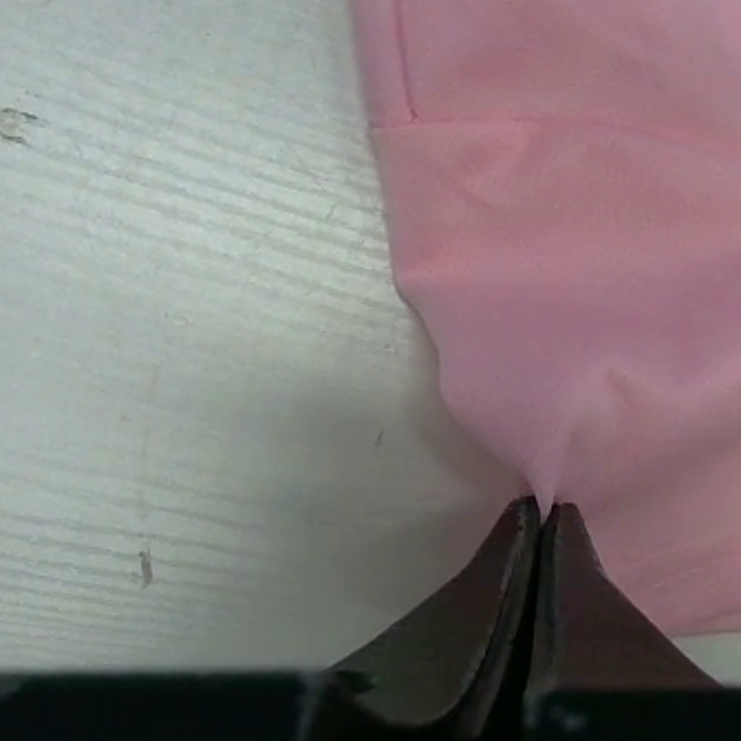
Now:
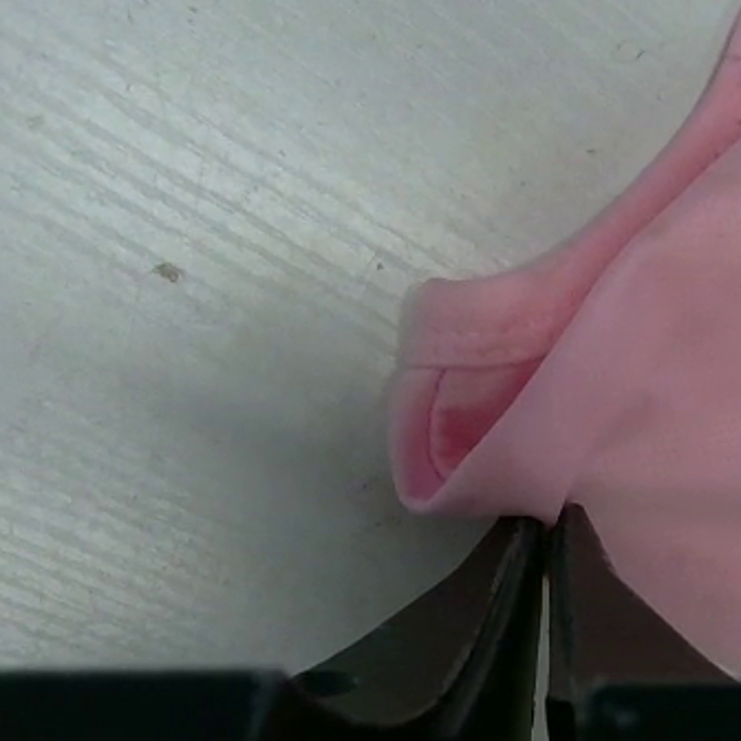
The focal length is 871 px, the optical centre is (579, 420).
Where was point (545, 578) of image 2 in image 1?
on the gripper
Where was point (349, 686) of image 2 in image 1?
on the gripper
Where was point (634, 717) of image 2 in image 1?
on the gripper
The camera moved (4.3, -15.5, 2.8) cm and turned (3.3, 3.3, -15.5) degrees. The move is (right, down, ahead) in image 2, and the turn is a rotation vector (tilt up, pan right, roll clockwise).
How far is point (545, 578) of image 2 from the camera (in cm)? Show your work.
In image 1: it moves with the camera, so can't triangulate
Estimated depth ~ 10.6 cm
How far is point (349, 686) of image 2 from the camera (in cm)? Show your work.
In image 1: it moves with the camera, so can't triangulate
Estimated depth ~ 7.2 cm
